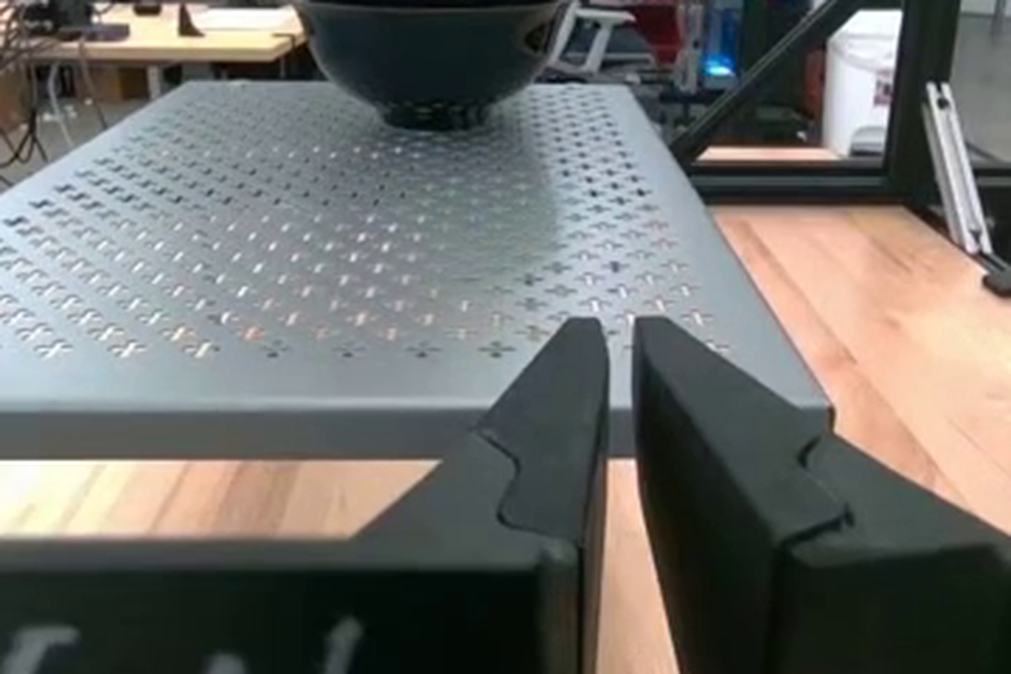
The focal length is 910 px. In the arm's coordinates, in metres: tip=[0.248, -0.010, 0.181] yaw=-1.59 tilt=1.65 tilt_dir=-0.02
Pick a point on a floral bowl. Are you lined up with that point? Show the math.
Floral bowl: at (433, 26)
Going straight down, the gripper lands at: (605, 663)
Offset right in the picture ≈ -0.051 m
Offset up in the picture ≈ 0.241 m
Picture right, in the arm's axes = (cos(yaw), sin(yaw)) = (cos(-1.59), sin(-1.59)) = (-0.019, -1.000)
Picture up, in the arm's axes = (-sin(yaw), cos(yaw)) = (1.000, -0.019)
Move = offset right × picture right + offset up × picture up = -0.051 × (-0.019, -1.000) + 0.241 × (1.000, -0.019) = (0.242, 0.046) m
New position = tip + move = (0.248, -0.010) + (0.242, 0.046) = (0.490, 0.036) m
Distance to move = √(0.242² + 0.046²) = 0.246 m
Lined up (within 0.02 m)? 0.246 ≥ 0.02, so no
